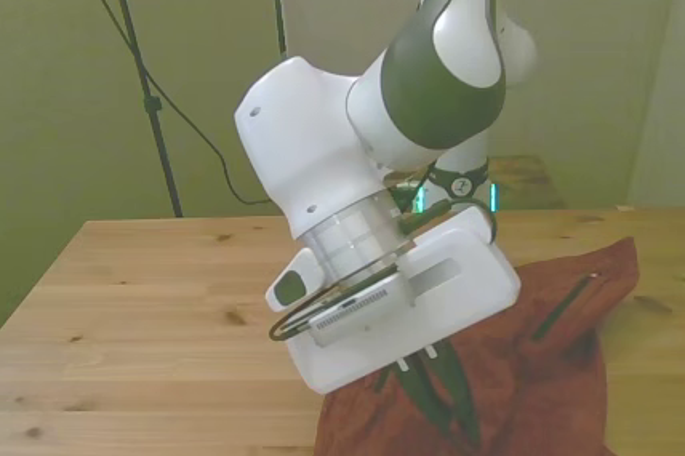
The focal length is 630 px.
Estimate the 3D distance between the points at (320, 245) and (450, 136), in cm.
12.7
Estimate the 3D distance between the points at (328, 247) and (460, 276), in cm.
10.2
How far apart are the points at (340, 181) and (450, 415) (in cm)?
20.8
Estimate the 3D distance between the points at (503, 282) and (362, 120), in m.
0.171
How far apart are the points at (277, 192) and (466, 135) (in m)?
0.152
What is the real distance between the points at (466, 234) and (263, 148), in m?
0.169
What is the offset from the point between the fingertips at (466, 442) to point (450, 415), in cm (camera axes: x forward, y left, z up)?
-1.2, 1.5, 2.6
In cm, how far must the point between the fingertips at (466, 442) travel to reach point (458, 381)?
5.3
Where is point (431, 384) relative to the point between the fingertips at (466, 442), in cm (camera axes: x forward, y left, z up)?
-0.1, 2.9, 4.8
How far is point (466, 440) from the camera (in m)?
0.513
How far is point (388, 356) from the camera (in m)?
0.515
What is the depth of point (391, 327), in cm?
50.7
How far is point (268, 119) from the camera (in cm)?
47.8
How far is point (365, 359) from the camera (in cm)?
52.1
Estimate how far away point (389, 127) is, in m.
0.489
